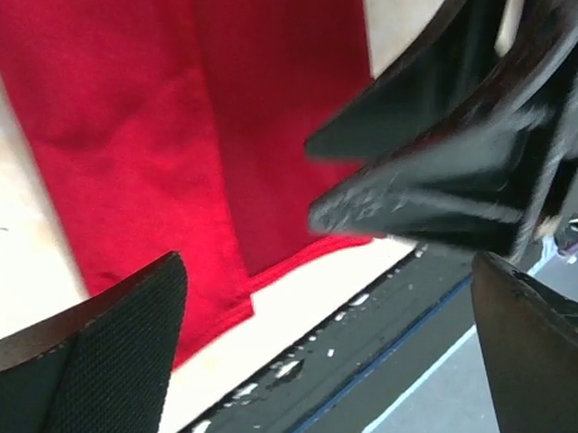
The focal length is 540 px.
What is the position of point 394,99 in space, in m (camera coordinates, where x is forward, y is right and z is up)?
(0.219, 0.044, 0.049)

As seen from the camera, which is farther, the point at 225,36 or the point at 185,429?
the point at 185,429

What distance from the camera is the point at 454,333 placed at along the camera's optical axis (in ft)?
1.463

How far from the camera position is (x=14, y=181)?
0.668 feet

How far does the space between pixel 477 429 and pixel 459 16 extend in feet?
1.590

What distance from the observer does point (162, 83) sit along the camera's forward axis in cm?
21.7

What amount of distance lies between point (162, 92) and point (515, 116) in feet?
0.446

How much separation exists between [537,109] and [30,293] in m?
0.201

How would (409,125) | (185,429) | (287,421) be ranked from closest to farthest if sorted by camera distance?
(409,125) < (185,429) < (287,421)

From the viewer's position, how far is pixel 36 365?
0.255 feet

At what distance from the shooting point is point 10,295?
0.715 feet

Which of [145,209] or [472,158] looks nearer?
[472,158]

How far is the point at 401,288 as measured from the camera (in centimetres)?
38.1

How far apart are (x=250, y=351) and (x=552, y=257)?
365 mm

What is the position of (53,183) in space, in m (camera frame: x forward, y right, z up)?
(0.208, -0.088, 0.013)

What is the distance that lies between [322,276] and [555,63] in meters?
0.209

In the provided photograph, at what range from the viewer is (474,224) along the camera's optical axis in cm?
19.6

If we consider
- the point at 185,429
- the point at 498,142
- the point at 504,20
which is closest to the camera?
the point at 498,142

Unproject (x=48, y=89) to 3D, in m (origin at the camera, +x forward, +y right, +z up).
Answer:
(0.192, -0.084, 0.045)

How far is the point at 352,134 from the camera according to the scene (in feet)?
0.757

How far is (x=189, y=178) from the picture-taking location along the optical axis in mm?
238

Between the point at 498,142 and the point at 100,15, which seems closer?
the point at 498,142

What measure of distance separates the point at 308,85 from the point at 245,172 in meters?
0.053
